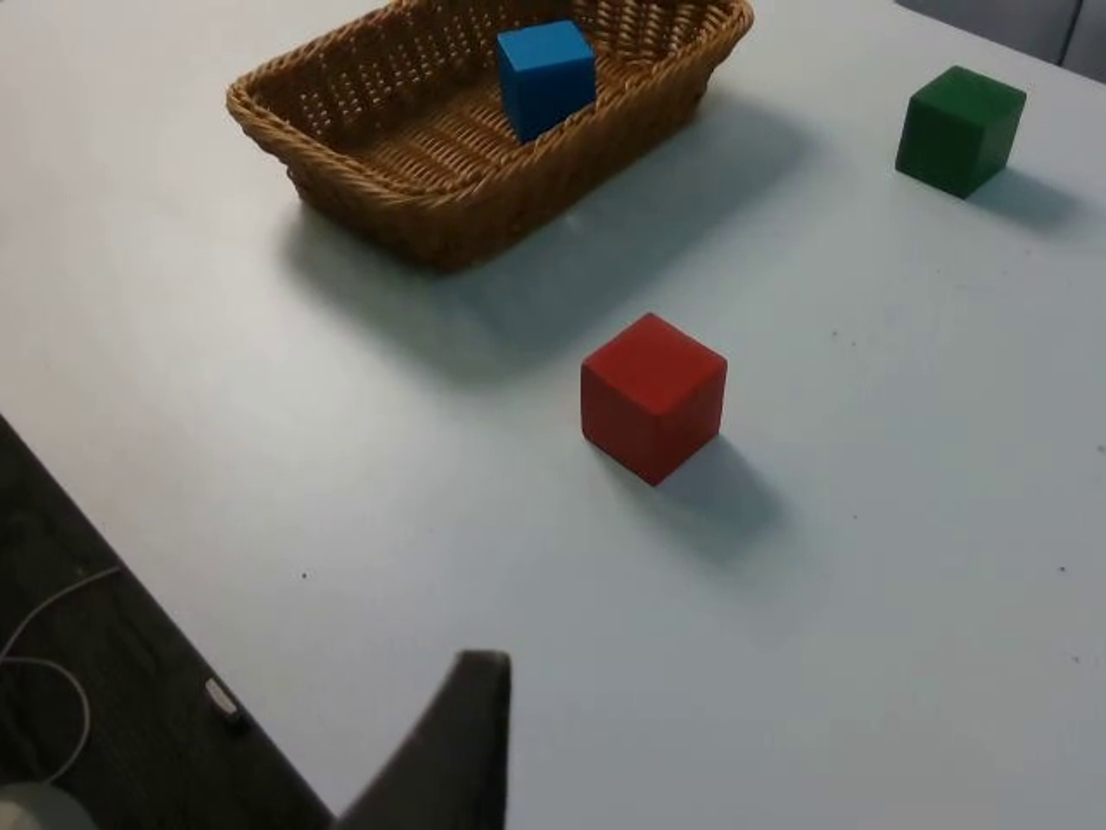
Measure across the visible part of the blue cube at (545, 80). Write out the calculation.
Actual size ≈ 5.9 cm
Edges: (502, 89), (595, 71)
Size in pixels = √((595 - 502)² + (89 - 71)²) = 95 px
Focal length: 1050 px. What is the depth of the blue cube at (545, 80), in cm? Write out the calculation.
Depth = focal length × actual size / size in pixels = 1050 × 5.9 / 95 = 65.2 cm
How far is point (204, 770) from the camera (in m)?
1.262
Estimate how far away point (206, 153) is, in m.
0.702
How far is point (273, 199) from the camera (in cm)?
66.4
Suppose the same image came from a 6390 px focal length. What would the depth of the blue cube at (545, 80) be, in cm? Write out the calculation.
Depth = focal length × actual size / size in pixels = 6390 × 5.9 / 95 = 396.9 cm
